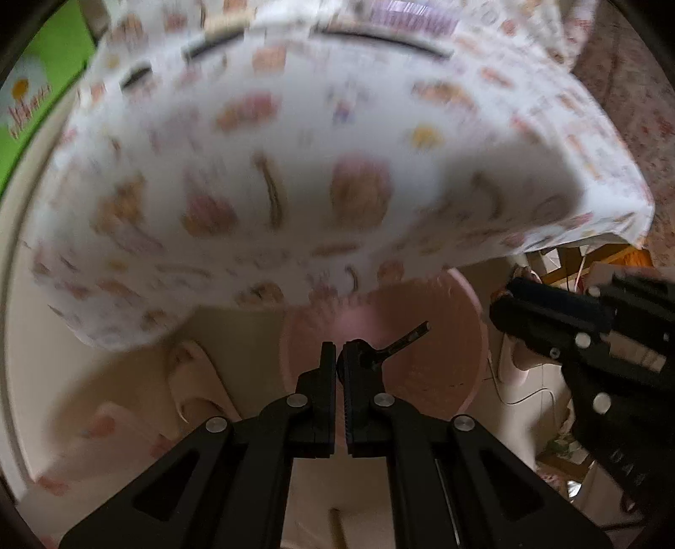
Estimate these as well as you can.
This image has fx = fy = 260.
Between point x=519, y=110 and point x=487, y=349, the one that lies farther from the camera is point x=487, y=349.
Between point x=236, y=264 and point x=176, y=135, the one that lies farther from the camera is point x=236, y=264.
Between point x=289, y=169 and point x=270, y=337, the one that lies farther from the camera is point x=270, y=337.
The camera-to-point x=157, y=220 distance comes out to 8.4 centimetres.
